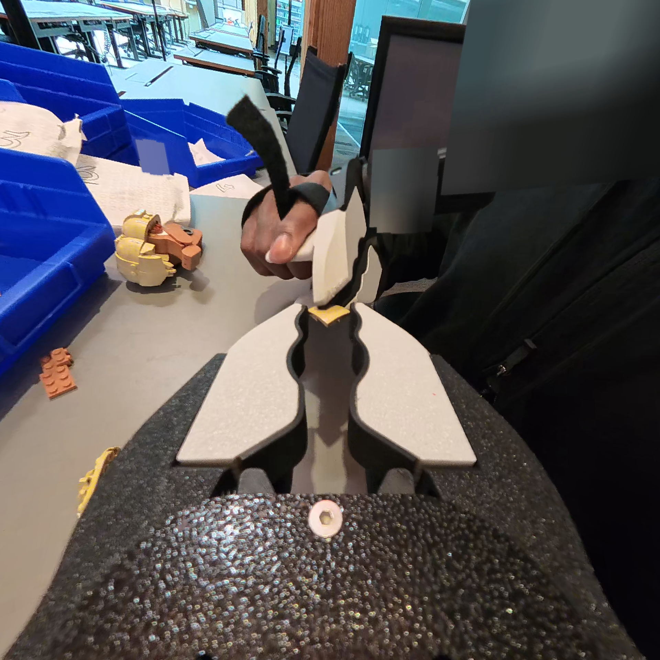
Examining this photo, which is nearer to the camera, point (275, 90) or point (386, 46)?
point (386, 46)

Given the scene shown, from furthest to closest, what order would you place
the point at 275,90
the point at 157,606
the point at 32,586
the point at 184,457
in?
the point at 275,90, the point at 32,586, the point at 184,457, the point at 157,606

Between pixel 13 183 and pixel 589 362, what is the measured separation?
18.10 inches

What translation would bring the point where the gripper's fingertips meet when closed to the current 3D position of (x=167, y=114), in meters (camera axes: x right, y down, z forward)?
(-0.428, -0.558, 0.588)

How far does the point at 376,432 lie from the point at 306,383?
0.590 ft

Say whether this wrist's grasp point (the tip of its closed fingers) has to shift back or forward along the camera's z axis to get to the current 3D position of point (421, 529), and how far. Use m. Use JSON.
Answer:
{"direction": "back", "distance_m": 0.095}

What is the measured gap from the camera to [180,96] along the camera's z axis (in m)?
1.266

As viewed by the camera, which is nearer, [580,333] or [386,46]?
[580,333]

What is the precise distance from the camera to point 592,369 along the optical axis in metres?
0.168

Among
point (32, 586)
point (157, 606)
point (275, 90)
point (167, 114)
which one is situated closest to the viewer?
point (157, 606)

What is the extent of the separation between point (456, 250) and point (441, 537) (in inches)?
13.37

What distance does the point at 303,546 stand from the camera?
4.6 centimetres

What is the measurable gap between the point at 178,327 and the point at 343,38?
4.972 feet

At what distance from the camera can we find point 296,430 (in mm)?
70

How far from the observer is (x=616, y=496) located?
0.506 ft

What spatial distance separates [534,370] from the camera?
200mm

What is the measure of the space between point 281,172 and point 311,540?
17.4 centimetres

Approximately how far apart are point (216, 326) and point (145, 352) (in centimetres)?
6.3

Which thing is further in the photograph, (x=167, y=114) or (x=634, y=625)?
(x=167, y=114)

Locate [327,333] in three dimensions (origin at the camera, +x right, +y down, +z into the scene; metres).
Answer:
(-0.002, 0.003, 0.289)

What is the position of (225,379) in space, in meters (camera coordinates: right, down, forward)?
(-0.031, 0.015, 0.083)

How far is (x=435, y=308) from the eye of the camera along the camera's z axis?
1.031 ft

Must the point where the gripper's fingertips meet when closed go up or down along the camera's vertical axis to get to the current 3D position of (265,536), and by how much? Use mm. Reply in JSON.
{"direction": "down", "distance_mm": 46}

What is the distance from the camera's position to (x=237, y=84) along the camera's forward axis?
174.1 cm

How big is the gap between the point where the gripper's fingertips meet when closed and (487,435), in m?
0.092

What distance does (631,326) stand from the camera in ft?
0.510

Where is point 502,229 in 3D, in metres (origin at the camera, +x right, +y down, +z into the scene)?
(0.154, -0.090, 0.247)
